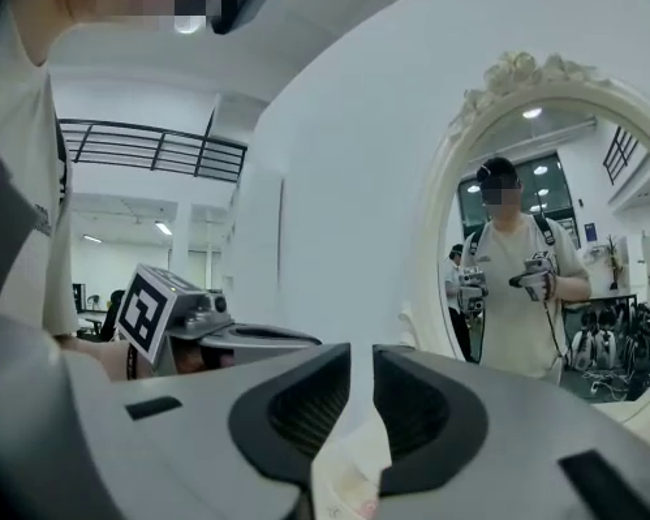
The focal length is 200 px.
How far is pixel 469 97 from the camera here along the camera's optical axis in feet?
0.735

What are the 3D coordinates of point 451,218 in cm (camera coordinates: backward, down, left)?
(-33.1, -8.1, -24.6)

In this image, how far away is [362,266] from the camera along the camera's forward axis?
54.9cm

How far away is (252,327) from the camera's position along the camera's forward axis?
21.7 cm

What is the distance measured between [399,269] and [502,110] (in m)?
0.389

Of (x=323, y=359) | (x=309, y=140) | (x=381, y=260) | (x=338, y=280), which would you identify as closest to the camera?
(x=323, y=359)

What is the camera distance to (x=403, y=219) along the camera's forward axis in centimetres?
42.0

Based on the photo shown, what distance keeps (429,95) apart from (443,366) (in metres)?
0.531

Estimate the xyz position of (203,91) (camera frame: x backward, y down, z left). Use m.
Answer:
(-3.040, -3.343, 2.666)

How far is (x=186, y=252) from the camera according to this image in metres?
2.941

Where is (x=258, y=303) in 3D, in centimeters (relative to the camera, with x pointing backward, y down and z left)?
(-111.5, 24.4, 37.9)

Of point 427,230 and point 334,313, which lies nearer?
point 427,230

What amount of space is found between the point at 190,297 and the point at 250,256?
0.954m

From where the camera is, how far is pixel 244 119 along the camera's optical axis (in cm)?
360.2

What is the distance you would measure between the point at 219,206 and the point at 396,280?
352.1 centimetres

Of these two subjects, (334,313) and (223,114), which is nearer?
(334,313)

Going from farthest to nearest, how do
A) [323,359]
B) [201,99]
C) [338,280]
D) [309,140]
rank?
[201,99] → [309,140] → [338,280] → [323,359]

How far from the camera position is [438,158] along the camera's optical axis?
30.5cm

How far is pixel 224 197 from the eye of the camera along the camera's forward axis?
323.7 centimetres

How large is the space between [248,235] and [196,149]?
138.19 inches

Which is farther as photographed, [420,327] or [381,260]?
[381,260]

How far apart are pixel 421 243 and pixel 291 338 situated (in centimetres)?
29.2

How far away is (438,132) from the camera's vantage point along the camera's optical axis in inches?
12.55
